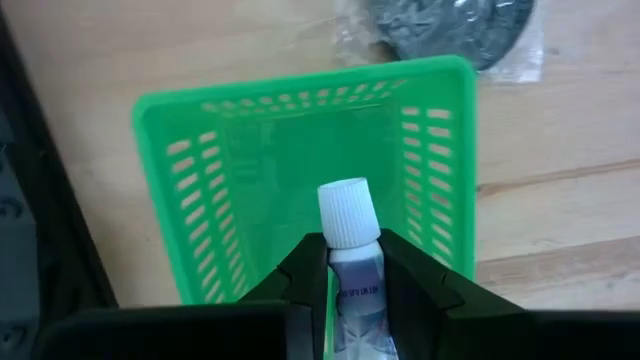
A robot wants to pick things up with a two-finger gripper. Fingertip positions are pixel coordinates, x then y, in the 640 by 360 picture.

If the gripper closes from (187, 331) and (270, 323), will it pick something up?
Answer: No

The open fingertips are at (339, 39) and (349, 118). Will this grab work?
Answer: Yes

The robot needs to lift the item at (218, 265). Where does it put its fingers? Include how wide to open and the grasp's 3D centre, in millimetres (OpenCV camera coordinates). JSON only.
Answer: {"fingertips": [[266, 19], [281, 151]], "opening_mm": 53, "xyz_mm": [-20, -40, 135]}

